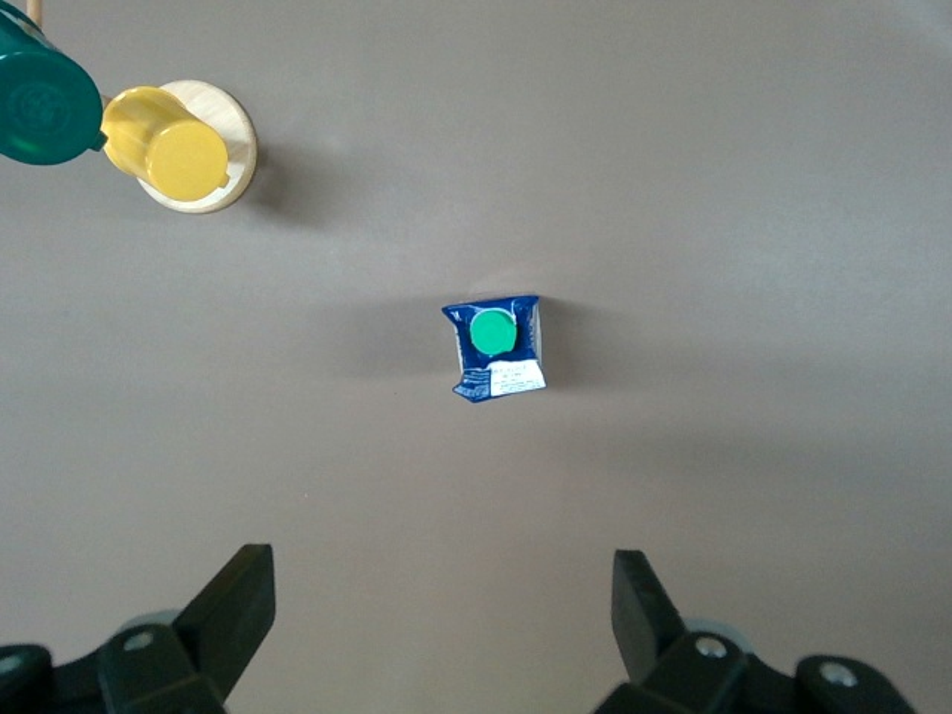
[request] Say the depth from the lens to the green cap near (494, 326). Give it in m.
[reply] Approx. 0.403 metres
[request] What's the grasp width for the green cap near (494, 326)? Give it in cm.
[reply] Approx. 3.3 centimetres
